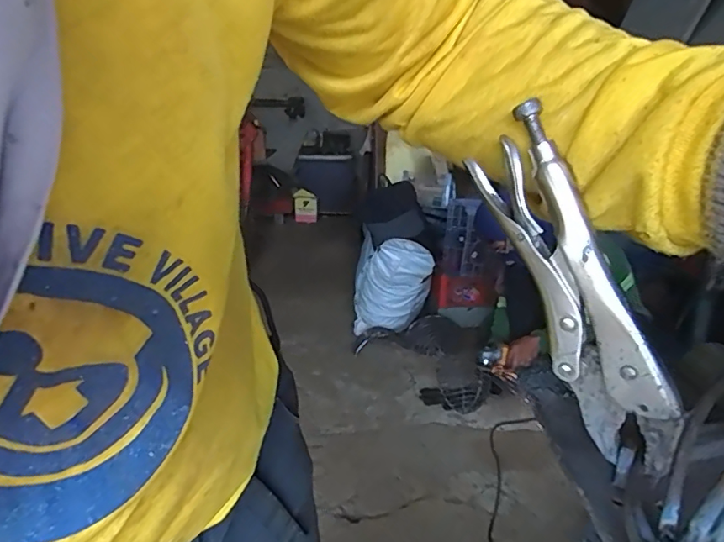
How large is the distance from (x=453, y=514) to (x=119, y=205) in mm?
1415

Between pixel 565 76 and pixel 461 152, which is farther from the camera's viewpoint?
pixel 461 152

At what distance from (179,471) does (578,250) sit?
234 mm

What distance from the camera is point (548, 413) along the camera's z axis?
0.324m

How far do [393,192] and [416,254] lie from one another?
1.226 ft

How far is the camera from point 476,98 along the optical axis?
0.267 metres

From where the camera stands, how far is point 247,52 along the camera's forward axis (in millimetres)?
195

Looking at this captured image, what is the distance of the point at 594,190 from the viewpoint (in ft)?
0.777

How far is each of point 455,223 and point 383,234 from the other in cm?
37.0

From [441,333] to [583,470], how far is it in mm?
2013

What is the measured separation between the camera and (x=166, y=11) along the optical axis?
0.498 feet

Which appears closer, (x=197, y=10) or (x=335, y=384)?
(x=197, y=10)

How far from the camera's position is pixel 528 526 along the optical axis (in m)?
1.342

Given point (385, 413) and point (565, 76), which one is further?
point (385, 413)

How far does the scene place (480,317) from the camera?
238.6cm

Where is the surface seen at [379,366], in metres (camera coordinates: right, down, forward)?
(0.070, 0.393, 2.134)

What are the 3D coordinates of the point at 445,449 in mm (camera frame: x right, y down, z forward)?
(256, 554, 1630)

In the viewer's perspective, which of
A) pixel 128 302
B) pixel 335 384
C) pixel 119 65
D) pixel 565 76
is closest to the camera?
pixel 119 65

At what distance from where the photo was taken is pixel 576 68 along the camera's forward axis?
23.8cm

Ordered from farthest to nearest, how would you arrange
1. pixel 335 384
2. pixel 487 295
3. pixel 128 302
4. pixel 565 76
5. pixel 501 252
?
pixel 487 295, pixel 335 384, pixel 501 252, pixel 565 76, pixel 128 302

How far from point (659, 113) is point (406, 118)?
0.455ft

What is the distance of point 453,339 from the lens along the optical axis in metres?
2.246

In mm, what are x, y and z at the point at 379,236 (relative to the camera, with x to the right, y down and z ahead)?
(84, -170, 2505)
